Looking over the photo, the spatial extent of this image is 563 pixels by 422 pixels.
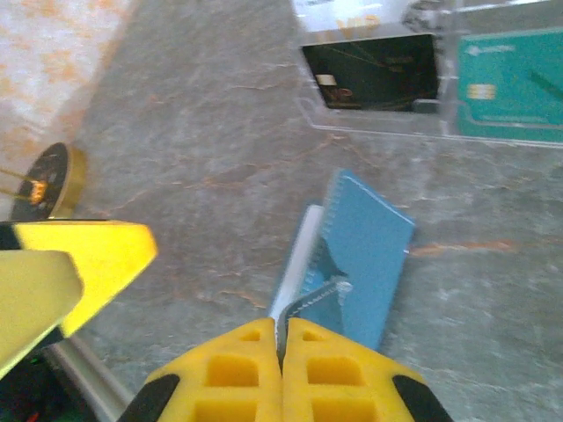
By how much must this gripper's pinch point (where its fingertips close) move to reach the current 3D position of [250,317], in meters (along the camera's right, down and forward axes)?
(-0.025, 0.042, 0.147)

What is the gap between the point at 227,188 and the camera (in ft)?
0.969

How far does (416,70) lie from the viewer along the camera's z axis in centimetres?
19.4

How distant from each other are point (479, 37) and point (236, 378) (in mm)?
179

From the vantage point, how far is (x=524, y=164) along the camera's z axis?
0.587 ft

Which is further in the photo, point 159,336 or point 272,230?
point 159,336

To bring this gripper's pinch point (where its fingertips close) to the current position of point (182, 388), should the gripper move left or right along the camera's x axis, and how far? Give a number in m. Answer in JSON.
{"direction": "left", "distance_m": 0.018}

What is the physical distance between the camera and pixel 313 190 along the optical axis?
0.246m

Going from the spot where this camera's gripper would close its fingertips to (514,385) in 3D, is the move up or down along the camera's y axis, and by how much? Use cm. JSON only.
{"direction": "down", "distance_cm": 4.5}

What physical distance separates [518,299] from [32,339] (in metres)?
0.190

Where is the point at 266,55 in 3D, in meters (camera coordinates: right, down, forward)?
(-0.018, -0.145, 0.325)

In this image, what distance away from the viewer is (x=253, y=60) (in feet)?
1.093

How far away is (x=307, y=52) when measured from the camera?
0.224 meters

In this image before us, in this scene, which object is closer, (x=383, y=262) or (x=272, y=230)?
(x=383, y=262)

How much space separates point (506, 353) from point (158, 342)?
9.58 inches

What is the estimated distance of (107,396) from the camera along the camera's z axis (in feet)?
0.958

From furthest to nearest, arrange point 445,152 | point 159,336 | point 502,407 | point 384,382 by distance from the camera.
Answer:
1. point 159,336
2. point 445,152
3. point 502,407
4. point 384,382

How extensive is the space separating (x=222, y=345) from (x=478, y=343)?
0.145 meters

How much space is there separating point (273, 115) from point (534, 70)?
0.186 meters

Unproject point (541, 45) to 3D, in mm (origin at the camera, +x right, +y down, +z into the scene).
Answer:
(112, -71, 149)

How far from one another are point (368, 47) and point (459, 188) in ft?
0.317

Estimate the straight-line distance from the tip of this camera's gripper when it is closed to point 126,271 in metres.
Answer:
0.098

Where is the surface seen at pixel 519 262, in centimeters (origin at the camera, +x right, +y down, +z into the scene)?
(11.5, 2.7, 16.7)

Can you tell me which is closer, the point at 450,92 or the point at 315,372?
the point at 315,372

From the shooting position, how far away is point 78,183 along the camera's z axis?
1.443 feet

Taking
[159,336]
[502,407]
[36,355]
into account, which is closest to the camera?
[502,407]

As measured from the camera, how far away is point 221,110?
335 millimetres
